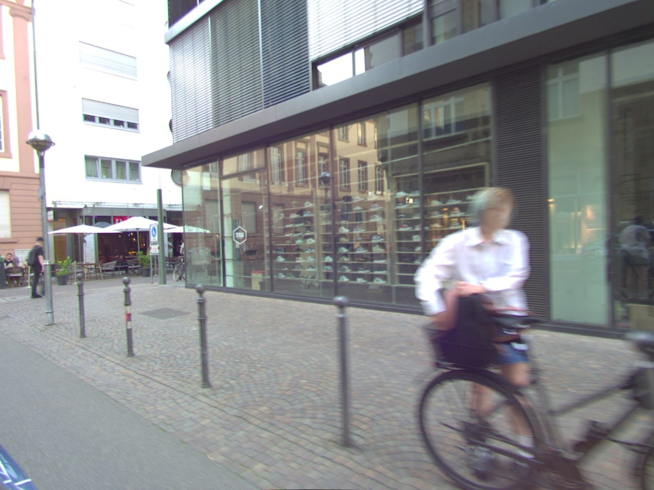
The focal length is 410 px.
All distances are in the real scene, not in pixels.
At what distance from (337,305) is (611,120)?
5354mm

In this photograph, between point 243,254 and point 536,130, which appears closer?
point 536,130

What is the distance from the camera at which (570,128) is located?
595 cm

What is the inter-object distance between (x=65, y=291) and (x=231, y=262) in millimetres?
7198

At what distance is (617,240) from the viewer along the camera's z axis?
531 cm

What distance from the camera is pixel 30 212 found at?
18.8m

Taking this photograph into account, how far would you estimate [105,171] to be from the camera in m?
21.6

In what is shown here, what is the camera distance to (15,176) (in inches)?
720

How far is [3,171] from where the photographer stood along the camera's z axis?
18048mm

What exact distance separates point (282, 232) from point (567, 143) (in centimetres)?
586

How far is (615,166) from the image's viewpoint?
527cm

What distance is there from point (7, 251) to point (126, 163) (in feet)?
23.5

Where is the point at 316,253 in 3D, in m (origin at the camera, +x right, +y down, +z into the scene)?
(-0.24, 0.19, 9.04)

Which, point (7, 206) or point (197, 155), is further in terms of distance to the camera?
point (7, 206)

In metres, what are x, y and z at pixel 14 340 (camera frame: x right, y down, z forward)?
(-5.42, 1.61, 6.86)

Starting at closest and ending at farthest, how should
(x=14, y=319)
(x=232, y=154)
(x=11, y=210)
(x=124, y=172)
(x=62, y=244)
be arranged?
(x=14, y=319) → (x=232, y=154) → (x=11, y=210) → (x=124, y=172) → (x=62, y=244)

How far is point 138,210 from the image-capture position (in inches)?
890

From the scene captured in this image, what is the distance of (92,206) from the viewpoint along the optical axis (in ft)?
68.1

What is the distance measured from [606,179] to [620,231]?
736 millimetres

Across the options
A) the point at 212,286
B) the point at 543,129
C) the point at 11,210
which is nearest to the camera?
the point at 543,129

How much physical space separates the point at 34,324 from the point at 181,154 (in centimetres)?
547

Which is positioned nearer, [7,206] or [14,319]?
[14,319]

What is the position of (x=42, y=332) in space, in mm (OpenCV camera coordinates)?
(-5285, 1589, 7383)
